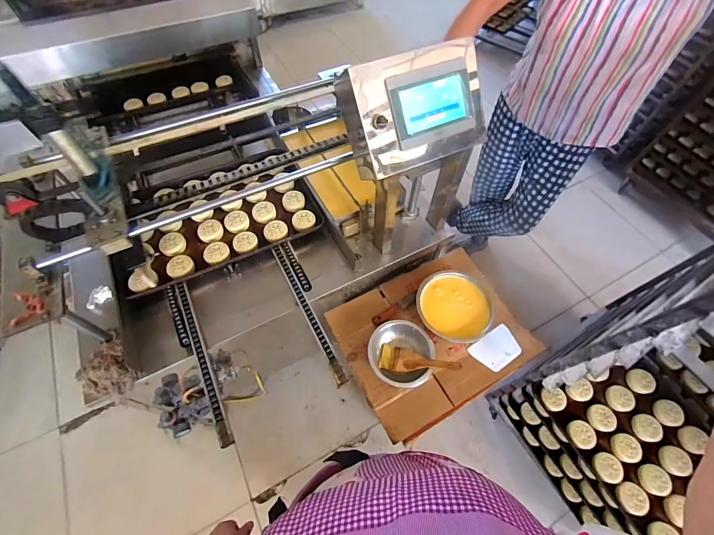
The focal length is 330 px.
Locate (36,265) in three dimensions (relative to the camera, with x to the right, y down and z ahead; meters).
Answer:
(-0.654, -0.004, 0.668)

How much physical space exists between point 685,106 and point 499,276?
4.262ft

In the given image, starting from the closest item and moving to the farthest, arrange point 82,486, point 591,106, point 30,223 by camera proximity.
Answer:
point 30,223 → point 591,106 → point 82,486

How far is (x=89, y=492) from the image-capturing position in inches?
47.83

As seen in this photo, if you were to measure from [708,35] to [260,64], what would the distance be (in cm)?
216.9

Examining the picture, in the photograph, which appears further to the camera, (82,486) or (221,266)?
(82,486)

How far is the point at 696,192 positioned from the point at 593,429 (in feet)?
5.55

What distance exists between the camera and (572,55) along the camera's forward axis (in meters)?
0.84

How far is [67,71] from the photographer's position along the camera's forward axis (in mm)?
1378

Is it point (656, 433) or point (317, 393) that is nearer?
point (656, 433)

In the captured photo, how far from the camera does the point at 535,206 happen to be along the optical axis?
1.20 meters

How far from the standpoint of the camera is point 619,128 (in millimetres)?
932

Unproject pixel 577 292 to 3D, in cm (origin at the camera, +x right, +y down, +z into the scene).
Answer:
(111.5, 12.4, 165.2)

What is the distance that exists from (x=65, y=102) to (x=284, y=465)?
1604 mm

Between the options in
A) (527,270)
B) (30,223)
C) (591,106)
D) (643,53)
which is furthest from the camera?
(527,270)

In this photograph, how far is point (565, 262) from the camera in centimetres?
176.0

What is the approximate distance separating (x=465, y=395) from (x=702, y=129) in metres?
1.97

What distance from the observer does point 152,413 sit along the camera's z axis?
1.33 m

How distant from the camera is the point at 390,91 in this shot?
0.67 metres

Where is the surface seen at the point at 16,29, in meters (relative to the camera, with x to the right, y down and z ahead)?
(-1.171, -0.820, 1.125)

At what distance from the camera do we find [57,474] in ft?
3.97

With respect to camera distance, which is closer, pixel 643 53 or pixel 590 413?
pixel 643 53

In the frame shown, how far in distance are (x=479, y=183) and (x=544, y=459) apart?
105.8cm
